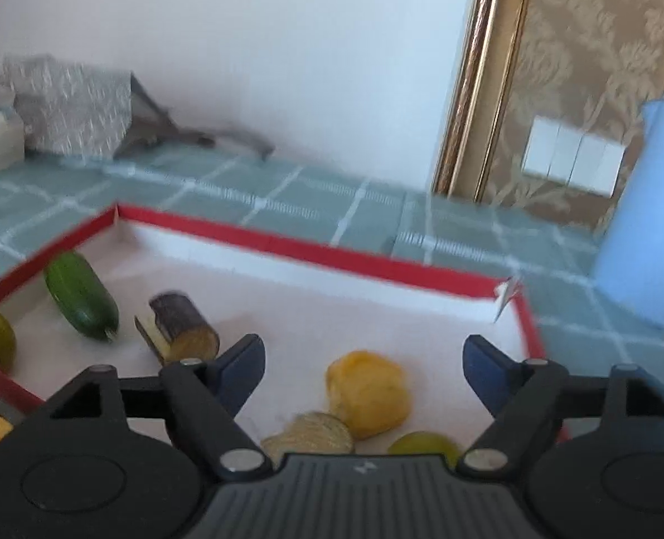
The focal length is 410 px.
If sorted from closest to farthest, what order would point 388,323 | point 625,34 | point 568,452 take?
point 568,452 → point 388,323 → point 625,34

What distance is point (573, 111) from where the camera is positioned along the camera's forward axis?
53.4cm

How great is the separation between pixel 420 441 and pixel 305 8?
2.322ft

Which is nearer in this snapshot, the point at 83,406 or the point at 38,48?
the point at 83,406

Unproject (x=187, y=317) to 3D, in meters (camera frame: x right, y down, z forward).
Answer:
(-0.073, 0.024, 0.200)

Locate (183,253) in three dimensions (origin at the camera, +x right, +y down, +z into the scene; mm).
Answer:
(-115, -11, 307)

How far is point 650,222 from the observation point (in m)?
0.327

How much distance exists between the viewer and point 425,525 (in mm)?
45

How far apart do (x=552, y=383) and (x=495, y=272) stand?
318 mm

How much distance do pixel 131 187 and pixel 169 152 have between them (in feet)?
0.478

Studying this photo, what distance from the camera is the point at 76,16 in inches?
27.09

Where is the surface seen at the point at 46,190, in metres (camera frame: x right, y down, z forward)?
(-0.322, -0.081, 0.380)

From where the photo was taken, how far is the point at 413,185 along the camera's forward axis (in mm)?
727

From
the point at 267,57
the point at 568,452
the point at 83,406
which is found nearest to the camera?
the point at 568,452

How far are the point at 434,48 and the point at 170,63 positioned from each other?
19.92 inches

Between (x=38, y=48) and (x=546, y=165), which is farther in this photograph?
(x=38, y=48)

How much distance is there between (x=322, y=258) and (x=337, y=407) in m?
0.129

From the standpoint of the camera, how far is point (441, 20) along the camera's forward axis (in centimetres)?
59.1

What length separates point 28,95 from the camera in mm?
440

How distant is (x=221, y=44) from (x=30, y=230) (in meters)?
0.540

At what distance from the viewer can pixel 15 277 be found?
8.03 inches

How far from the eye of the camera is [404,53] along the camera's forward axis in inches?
24.80

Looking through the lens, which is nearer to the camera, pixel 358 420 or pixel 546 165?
pixel 358 420
